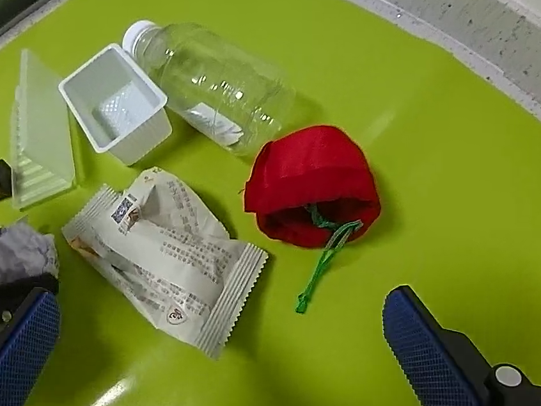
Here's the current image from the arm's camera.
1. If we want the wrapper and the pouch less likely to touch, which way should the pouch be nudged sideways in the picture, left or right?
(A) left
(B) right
B
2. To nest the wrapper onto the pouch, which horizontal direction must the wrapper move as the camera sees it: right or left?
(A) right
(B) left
A
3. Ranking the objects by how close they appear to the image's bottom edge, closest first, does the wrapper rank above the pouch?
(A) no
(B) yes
B
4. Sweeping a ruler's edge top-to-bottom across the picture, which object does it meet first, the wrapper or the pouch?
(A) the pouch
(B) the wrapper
A
